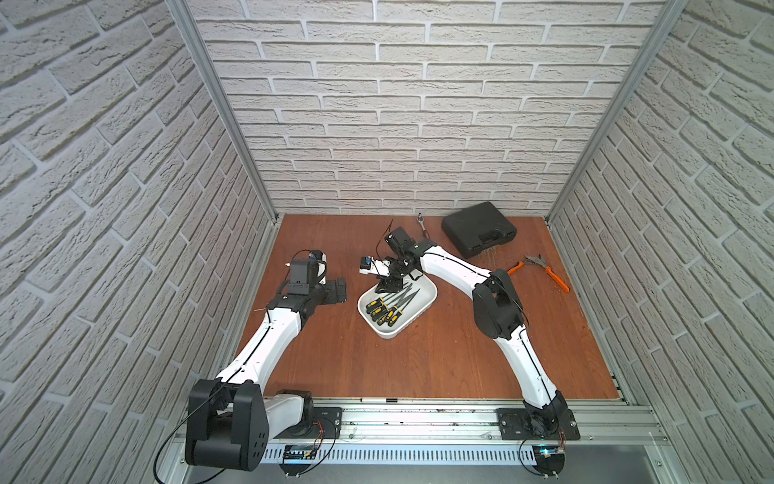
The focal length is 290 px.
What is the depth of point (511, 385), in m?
0.822
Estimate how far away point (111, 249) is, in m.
0.553
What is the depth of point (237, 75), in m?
0.843
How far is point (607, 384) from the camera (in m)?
0.829
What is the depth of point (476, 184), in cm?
115.1
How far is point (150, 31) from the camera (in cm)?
64.0
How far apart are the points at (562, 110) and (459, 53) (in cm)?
38.5
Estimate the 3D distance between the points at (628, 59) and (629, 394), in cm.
95.2
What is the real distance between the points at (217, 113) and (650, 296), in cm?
134.2
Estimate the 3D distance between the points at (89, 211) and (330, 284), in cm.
47.7
